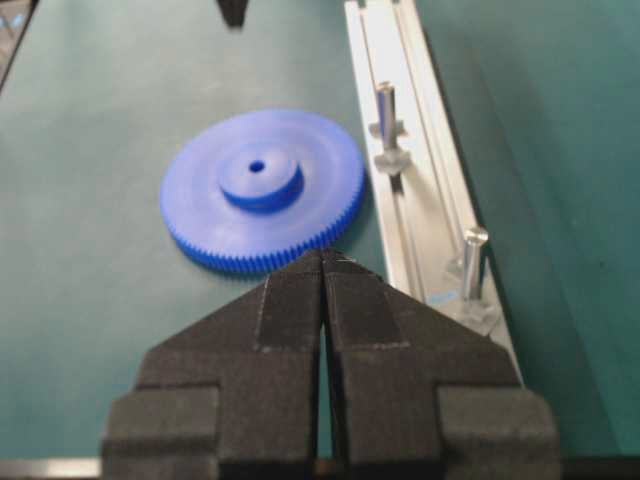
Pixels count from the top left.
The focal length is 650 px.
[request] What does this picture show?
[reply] A dark gripper reaches over a green surface where a blue toothed gear lies beside a silver metal rail with two metal pins.
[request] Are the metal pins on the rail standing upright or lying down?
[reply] Standing upright
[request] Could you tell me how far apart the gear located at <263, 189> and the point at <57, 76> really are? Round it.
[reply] ~29 centimetres.
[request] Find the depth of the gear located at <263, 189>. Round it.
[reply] ~43 centimetres.
